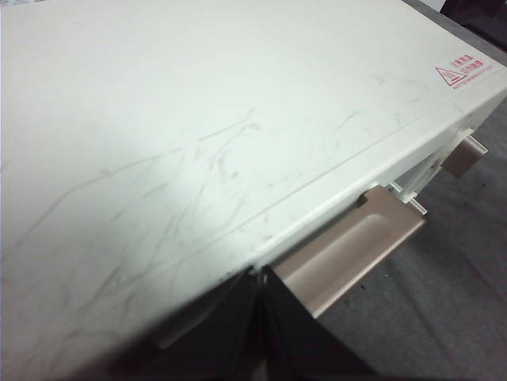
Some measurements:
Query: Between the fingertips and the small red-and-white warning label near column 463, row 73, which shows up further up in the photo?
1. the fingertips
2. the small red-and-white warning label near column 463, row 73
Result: 2
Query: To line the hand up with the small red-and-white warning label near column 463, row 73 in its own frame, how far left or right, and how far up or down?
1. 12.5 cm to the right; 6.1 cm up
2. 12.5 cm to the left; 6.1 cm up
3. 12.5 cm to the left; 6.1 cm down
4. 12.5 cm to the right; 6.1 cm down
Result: 1
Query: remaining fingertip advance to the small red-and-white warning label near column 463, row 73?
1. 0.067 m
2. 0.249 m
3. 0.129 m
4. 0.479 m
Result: 3
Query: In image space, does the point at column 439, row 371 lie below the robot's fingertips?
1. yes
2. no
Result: 1
